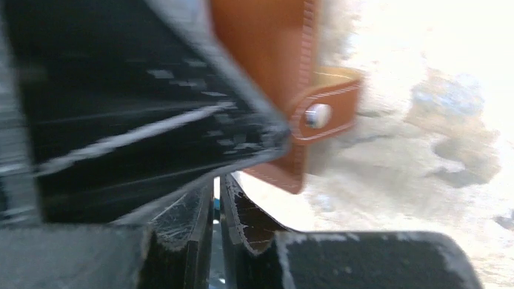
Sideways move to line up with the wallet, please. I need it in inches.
Right 0.9 inches
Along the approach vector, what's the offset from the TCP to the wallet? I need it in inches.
2.2 inches
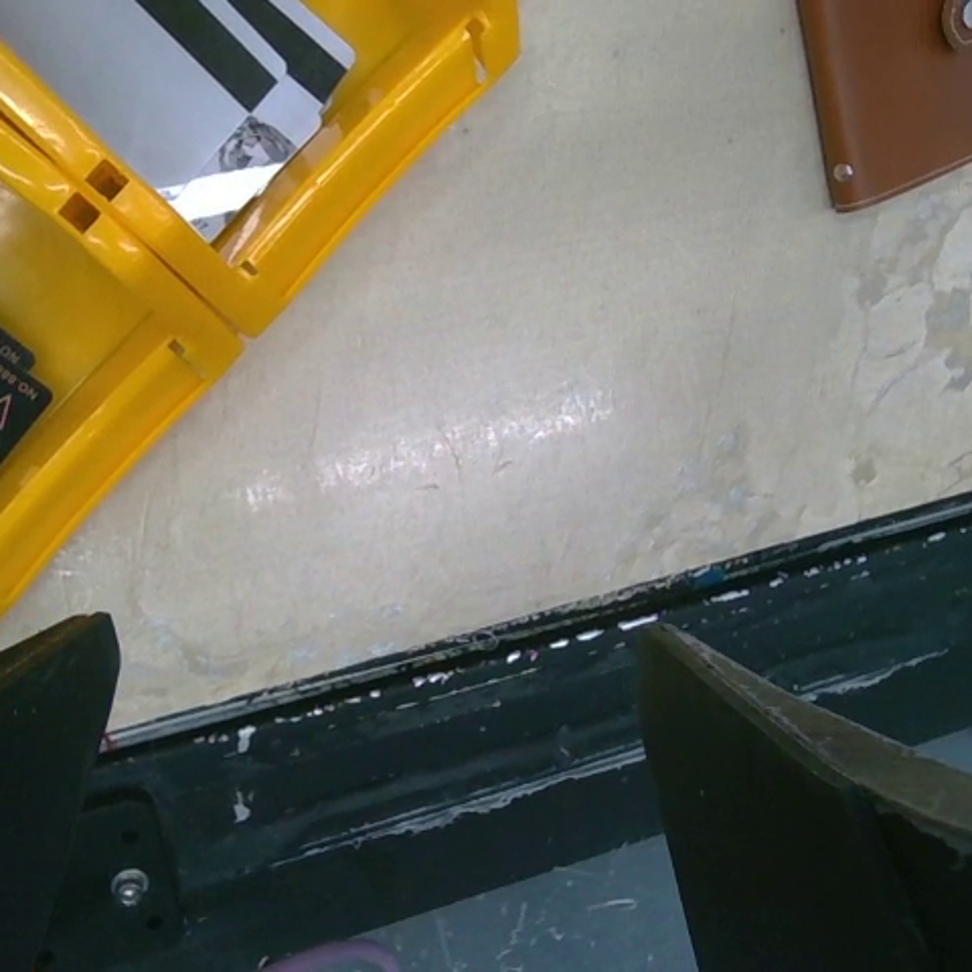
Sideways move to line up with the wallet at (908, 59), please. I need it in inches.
Right 7.4 inches
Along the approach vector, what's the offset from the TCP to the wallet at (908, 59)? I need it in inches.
9.8 inches
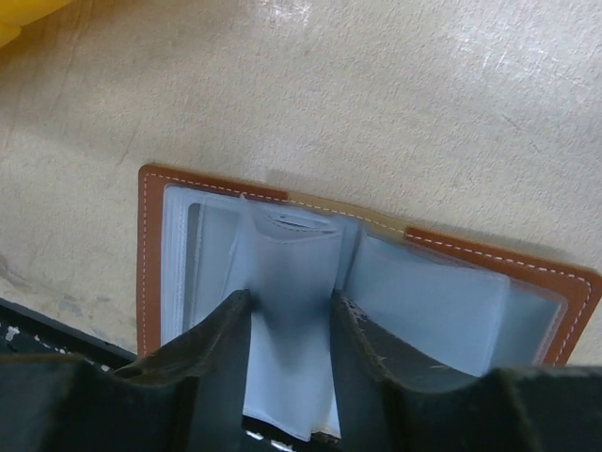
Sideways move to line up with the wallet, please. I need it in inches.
Right 2.6 inches
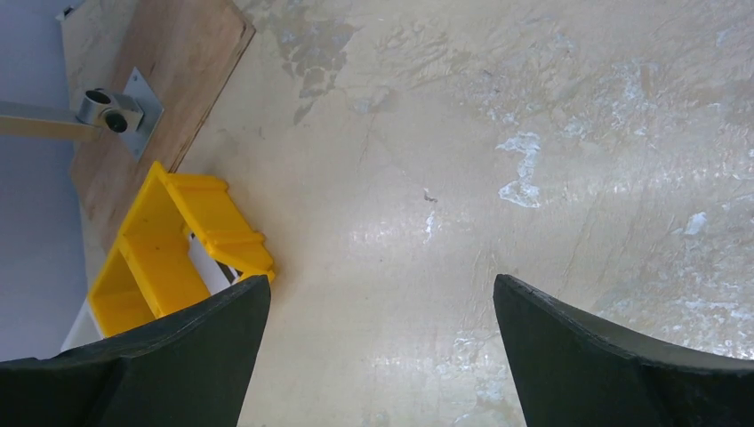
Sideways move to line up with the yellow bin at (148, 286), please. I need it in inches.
Left 10.4 inches
